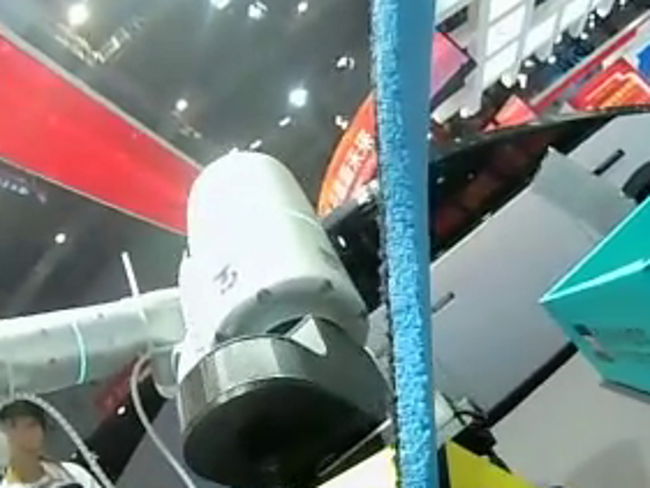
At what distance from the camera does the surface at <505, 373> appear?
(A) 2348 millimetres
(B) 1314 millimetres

(A) 2348 millimetres

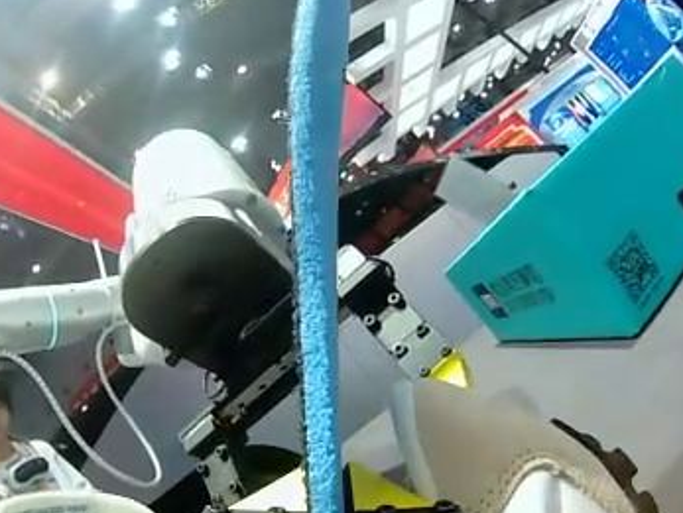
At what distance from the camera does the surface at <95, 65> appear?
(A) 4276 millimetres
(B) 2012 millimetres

(A) 4276 millimetres

